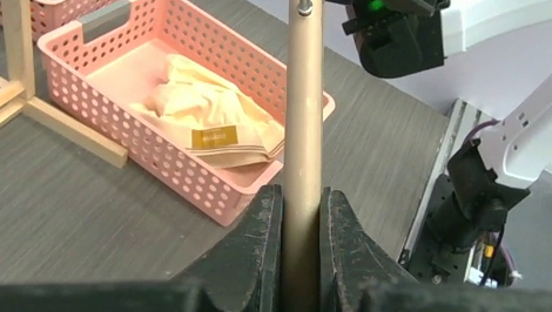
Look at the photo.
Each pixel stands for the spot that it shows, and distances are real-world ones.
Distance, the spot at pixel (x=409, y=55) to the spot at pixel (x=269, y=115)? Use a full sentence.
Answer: The actual distance between the spot at pixel (x=409, y=55) and the spot at pixel (x=269, y=115) is close to 0.324 meters.
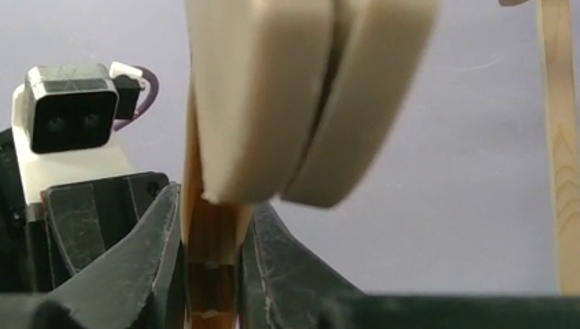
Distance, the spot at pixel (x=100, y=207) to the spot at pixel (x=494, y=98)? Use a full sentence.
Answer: The actual distance between the spot at pixel (x=100, y=207) and the spot at pixel (x=494, y=98) is close to 0.564 meters.
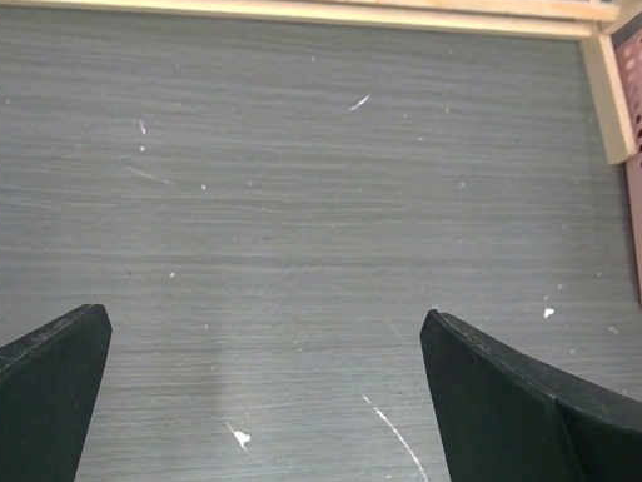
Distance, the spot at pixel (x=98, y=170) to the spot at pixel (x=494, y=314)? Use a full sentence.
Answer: The actual distance between the spot at pixel (x=98, y=170) and the spot at pixel (x=494, y=314) is close to 0.339 meters.
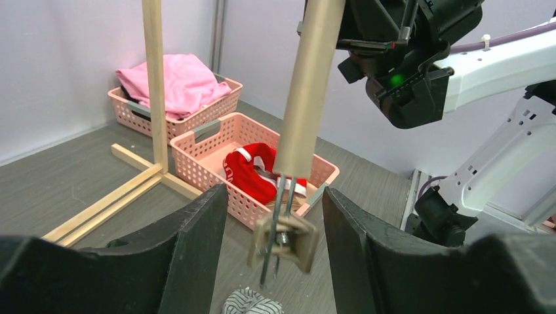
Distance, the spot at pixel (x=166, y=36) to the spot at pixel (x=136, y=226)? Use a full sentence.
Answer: The actual distance between the spot at pixel (x=166, y=36) and the spot at pixel (x=136, y=226) is close to 0.536 meters.
